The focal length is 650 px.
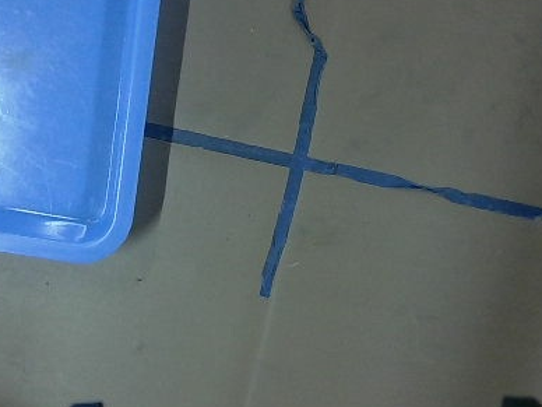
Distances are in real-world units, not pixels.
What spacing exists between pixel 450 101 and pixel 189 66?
18.3 cm

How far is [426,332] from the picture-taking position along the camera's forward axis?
1.588ft

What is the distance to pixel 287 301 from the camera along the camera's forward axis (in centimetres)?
47.9

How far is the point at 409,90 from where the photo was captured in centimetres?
45.2

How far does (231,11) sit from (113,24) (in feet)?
0.27

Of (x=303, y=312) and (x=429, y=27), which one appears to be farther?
(x=303, y=312)

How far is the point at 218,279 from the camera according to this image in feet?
1.56

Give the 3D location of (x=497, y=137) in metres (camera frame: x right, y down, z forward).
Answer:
(0.159, -0.046, 0.459)

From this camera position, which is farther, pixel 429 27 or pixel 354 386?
pixel 354 386

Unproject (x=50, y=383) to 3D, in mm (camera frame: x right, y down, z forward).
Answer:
(-166, 136, 491)

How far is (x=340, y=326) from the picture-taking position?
19.02 inches

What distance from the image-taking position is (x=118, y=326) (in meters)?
0.48

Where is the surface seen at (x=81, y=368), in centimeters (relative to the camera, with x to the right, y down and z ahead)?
(-14.2, 12.4, 48.8)

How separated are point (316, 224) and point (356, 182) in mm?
42

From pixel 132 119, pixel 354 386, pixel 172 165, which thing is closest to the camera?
pixel 132 119

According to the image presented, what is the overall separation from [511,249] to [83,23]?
34.3 cm

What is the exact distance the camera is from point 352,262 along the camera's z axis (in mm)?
474

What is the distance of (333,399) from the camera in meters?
0.49

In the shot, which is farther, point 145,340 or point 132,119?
point 145,340

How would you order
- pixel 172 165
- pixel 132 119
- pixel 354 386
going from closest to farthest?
1. pixel 132 119
2. pixel 172 165
3. pixel 354 386

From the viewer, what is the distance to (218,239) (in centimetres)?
47.1

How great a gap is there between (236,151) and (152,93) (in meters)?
0.07

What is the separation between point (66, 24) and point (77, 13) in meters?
0.01
